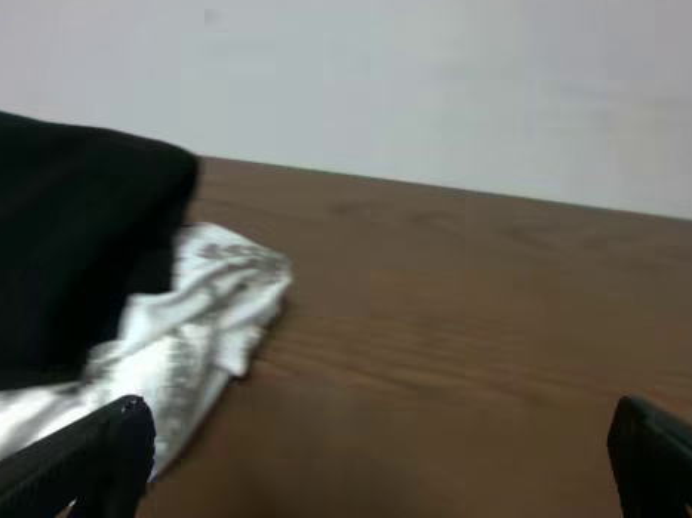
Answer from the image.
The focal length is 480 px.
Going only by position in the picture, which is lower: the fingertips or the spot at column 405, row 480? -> The spot at column 405, row 480
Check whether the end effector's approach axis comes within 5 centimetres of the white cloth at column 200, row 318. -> No
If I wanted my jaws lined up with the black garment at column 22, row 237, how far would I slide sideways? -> Left: 14.1 centimetres
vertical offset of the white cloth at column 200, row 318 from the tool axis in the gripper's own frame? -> Down: 7.1 centimetres
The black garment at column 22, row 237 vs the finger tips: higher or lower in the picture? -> Higher
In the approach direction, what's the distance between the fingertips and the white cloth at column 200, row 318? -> Approximately 14.2 centimetres
